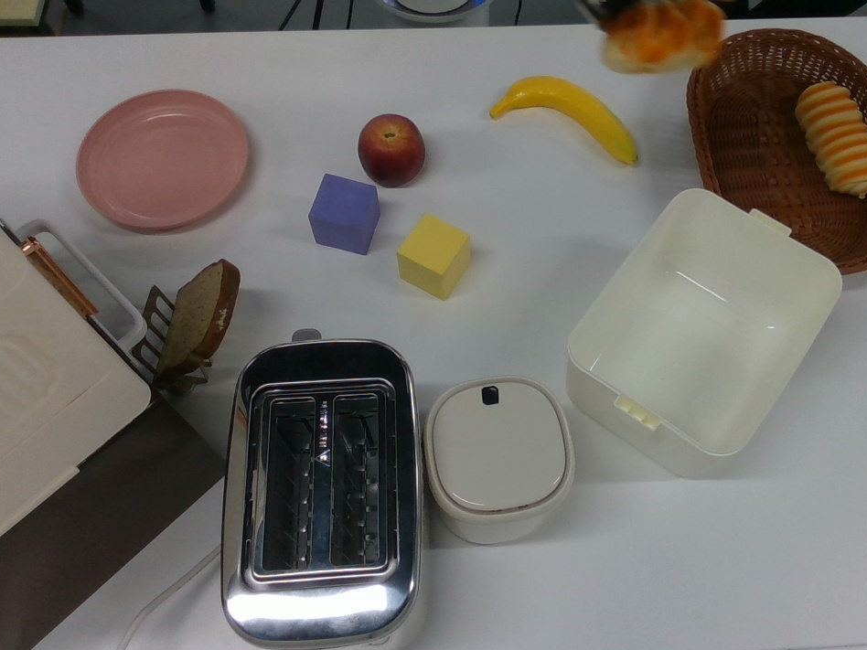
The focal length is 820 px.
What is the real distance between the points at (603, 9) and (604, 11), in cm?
0.4
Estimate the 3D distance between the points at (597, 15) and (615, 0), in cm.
2.4
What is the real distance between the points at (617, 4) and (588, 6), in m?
0.059
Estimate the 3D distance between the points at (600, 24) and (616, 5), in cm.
4.0
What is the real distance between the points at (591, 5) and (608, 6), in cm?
6.4
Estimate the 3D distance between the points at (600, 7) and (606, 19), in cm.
7.0
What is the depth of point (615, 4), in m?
0.701
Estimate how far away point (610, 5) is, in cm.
70.6
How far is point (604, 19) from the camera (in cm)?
73.9
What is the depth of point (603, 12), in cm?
69.4
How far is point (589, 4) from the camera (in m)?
0.655
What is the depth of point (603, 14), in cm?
69.8
